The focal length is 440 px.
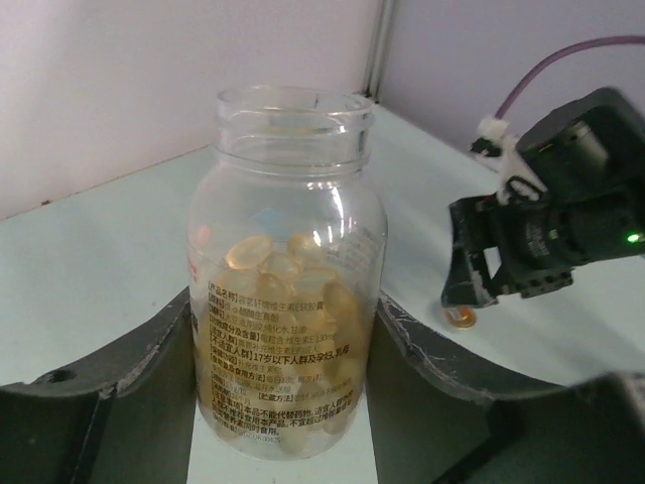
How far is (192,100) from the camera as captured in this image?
66.8 cm

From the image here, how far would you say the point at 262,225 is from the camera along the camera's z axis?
0.291 feet

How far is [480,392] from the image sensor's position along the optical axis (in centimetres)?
6.2

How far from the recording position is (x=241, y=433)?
0.359 ft

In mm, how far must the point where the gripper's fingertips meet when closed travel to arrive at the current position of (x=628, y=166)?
270

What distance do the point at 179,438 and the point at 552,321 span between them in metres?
0.539

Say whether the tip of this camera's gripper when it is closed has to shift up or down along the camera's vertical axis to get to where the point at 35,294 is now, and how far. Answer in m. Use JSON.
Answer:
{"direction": "down", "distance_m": 0.042}

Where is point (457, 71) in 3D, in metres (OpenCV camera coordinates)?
(0.244, -0.312, 0.807)

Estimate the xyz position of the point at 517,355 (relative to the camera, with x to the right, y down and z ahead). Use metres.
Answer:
(0.218, 0.127, 0.500)

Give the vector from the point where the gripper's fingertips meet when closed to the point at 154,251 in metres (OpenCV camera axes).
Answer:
(-0.205, -0.007, 0.398)

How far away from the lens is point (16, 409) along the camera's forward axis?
4.3cm

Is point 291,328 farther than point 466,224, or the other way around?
point 466,224

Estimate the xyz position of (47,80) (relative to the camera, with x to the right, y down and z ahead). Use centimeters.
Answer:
(-33.9, -20.0, 50.8)

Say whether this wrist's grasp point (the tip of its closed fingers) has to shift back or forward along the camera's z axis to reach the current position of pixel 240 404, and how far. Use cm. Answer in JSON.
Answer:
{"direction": "back", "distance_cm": 4.3}

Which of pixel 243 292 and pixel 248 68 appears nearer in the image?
pixel 243 292

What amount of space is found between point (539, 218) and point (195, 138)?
1.778 feet

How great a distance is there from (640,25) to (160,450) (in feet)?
2.460

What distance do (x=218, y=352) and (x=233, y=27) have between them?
65.6 centimetres

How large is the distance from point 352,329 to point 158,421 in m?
0.047

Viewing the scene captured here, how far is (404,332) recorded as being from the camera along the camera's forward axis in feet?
0.334

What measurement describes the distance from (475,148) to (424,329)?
14.48 inches

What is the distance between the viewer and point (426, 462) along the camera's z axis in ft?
0.264

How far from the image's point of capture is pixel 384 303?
124mm

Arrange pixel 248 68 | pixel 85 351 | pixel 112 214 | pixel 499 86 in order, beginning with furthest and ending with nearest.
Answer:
1. pixel 499 86
2. pixel 248 68
3. pixel 112 214
4. pixel 85 351

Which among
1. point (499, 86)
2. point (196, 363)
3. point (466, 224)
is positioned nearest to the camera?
point (196, 363)

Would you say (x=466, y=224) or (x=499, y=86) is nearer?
(x=466, y=224)

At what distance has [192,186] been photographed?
64.9 cm
